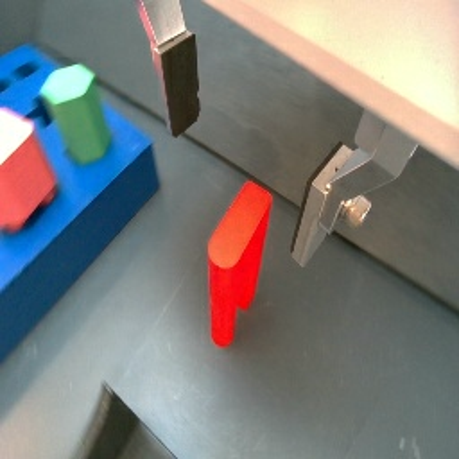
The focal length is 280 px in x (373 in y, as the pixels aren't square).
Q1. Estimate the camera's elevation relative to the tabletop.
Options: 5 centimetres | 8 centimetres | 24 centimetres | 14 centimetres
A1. 24 centimetres

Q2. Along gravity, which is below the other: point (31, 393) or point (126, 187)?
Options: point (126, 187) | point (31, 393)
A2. point (31, 393)

